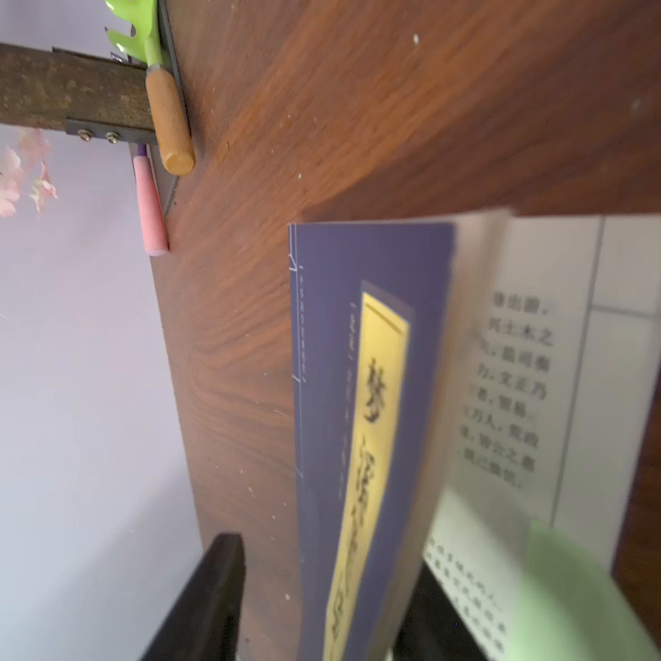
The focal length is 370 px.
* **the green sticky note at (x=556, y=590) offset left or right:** 6.2 cm right
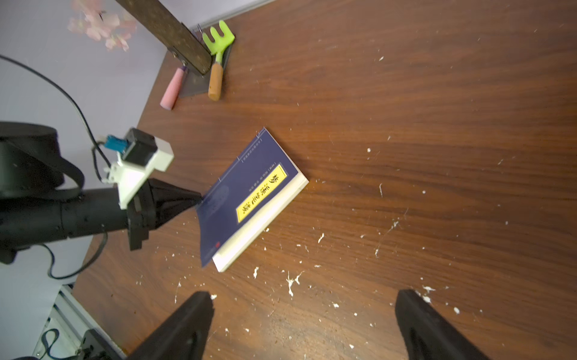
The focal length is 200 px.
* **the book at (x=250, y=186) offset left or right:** 7.5 cm left
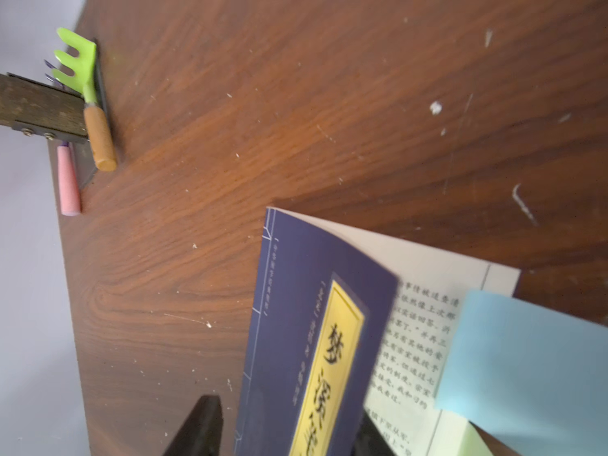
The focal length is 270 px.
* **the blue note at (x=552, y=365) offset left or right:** 10.5 cm right
